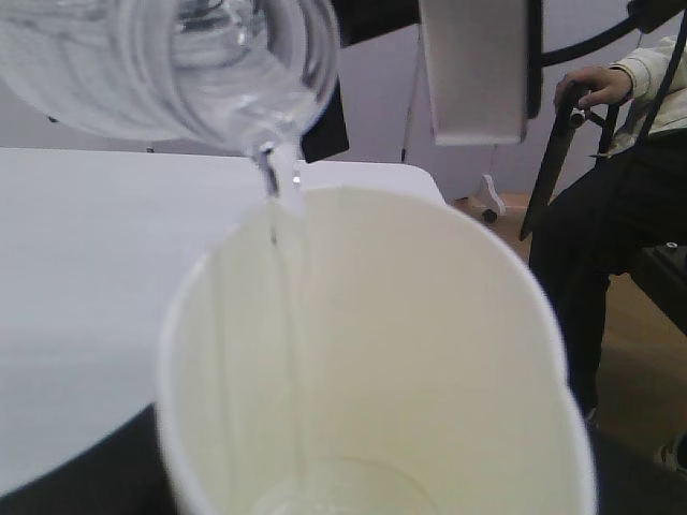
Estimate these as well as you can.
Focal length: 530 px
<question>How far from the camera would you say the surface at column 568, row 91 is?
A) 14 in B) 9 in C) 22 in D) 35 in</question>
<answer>D)</answer>
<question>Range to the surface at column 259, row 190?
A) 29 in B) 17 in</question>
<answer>B)</answer>
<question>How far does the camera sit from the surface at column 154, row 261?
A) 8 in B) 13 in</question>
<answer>B)</answer>
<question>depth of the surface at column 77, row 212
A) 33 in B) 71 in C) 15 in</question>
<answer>C)</answer>
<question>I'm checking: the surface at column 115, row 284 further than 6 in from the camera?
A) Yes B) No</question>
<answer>A)</answer>
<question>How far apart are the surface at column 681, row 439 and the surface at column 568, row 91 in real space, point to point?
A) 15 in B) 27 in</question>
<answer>B)</answer>
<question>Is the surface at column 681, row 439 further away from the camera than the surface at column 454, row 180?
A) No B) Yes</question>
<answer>A)</answer>
